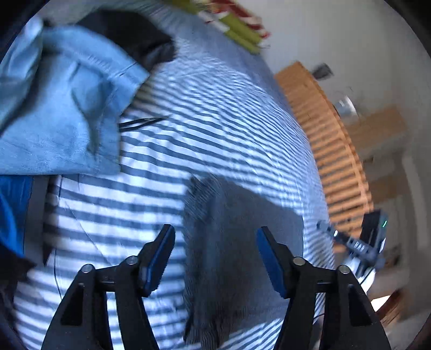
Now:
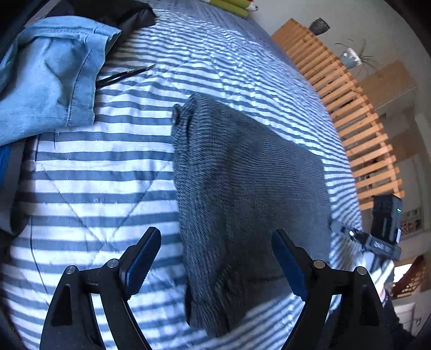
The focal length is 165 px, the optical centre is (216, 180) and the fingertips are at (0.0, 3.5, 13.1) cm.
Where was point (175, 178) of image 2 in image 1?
[184, 233]
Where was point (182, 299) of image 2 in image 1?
[179, 321]
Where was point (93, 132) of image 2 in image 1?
[116, 181]
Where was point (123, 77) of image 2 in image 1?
[143, 125]
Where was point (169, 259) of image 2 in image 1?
[173, 293]
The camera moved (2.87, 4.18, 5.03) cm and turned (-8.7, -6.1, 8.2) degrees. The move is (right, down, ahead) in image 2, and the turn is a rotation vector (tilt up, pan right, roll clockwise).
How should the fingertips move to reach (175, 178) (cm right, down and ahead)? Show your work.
Match in image 1: (184, 233)
Lens distortion: small
Corrected for the turn = (184, 233) rotated by (8.7, 6.1, -8.2) degrees = (208, 209)
Shift in x = 208 - 175 = 33 px
Pixels from centre = 208 - 216 = -8 px
Depth = (focal length · move right - pixels from centre · move ahead) / shift = (165 · 2.87 - (-8) · 5.03) / 33 = (473.55 - (-40.24)) / 33 = 513.79 / 33 = 15.6 cm
Right of the camera = (x - centre x) · depth / focal length = (175 - 216) · 15.6 / 165 = -3.9 cm
Down from the camera = (y - centre y) · depth / focal length = (178 - 180) · 15.6 / 165 = -0.2 cm
From the fingertips = (right, down, depth) - fingertips = (-3.9, -0.2, 15.6) - (0.0, 3.5, 13.1) = (-3.9, -3.7, 2.5) cm
Between the fingers? no
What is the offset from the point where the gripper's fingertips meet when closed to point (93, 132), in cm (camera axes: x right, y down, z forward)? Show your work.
Match in image 1: (116, 181)
Lens distortion: too large to triangulate
Depth ≈ 13.6 cm
Right of the camera ≈ -13.3 cm
Down from the camera ≈ -5.2 cm
From the fingertips = (right, down, depth) - fingertips = (-13.3, -5.2, 13.6) - (0.0, 3.5, 13.1) = (-13.3, -8.7, 0.5) cm
Between the fingers? no
